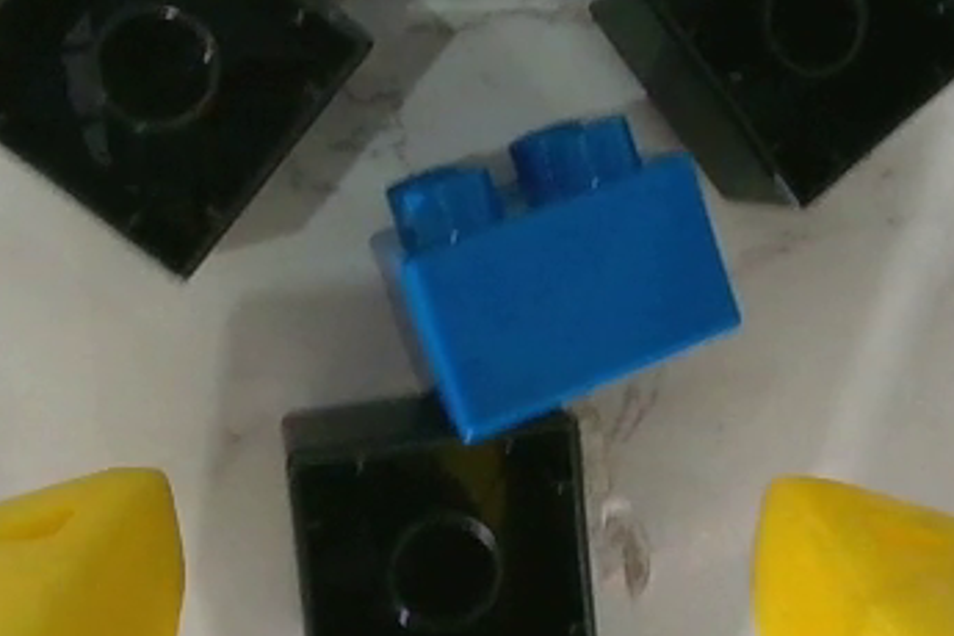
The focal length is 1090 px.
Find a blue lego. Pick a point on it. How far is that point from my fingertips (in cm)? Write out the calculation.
Where the fingertips would meet: pixel (468, 529), depth ≈ 9.5 cm
Blue lego: pixel (551, 286), depth ≈ 10.8 cm
Ahead = object depth − fingertip depth = 10.8 − 9.5 = 1.3 cm
Right of the fingertips ≈ 0.8 cm
Down from the fingertips ≈ -2.0 cm
Distance = √(ahead² + right² + down²) = √(1.3² + 0.8² + (-2.0)²) = 2.5 cm
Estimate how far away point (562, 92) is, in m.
0.14
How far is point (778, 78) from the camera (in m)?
0.12
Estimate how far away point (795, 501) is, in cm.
8.5
